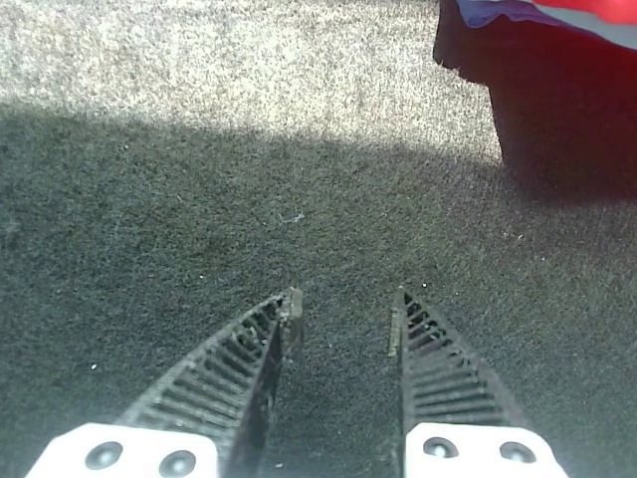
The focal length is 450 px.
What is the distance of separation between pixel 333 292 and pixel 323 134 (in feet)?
0.196

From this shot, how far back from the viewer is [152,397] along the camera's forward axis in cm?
8.9

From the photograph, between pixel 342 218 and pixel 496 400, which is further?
pixel 342 218

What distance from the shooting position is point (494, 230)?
0.565ft

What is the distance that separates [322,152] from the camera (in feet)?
0.562

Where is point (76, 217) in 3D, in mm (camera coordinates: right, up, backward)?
(-86, 6, -163)

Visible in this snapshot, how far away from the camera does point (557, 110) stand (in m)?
0.180

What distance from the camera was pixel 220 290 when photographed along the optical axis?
0.536ft

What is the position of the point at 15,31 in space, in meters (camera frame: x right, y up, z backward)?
(-0.112, 0.075, -0.169)

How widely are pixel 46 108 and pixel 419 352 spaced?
156 mm

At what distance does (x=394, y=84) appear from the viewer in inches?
6.97

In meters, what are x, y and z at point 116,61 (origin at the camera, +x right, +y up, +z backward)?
(-0.074, 0.064, -0.170)

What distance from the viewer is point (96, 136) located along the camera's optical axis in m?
0.167

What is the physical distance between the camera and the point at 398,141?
0.174m

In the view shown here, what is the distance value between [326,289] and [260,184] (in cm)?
4.6

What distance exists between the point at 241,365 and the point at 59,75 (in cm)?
13.5

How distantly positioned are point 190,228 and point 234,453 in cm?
9.8

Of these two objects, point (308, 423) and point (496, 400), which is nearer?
point (496, 400)

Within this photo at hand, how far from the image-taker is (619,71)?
0.183 meters

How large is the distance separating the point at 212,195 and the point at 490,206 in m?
0.105

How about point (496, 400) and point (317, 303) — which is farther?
point (317, 303)
